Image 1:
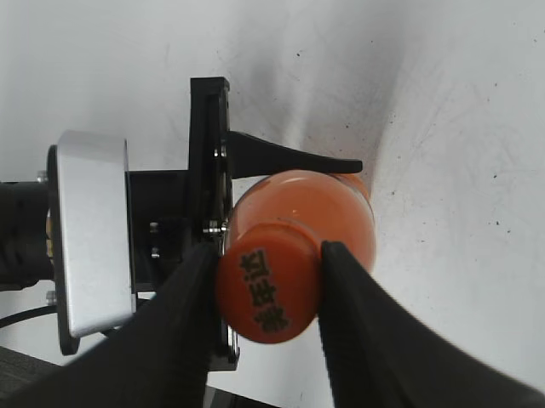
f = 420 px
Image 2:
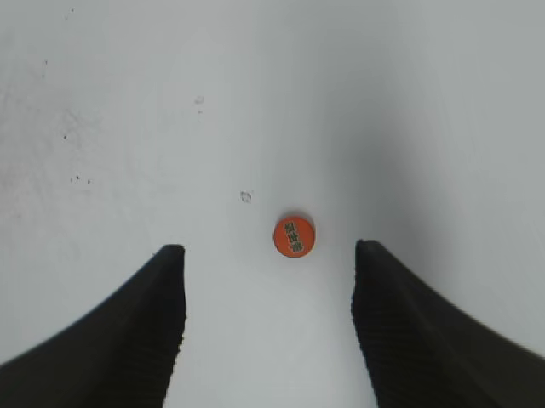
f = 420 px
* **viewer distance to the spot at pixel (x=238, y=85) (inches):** 12.1
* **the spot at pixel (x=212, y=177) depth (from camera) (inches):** 11.9
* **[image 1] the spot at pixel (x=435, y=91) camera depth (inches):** 12.3
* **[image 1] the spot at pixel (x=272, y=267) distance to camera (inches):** 4.0
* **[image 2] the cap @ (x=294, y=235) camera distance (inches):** 10.8
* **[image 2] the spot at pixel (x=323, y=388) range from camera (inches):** 11.0
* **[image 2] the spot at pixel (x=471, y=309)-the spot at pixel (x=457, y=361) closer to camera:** spot at pixel (x=457, y=361)
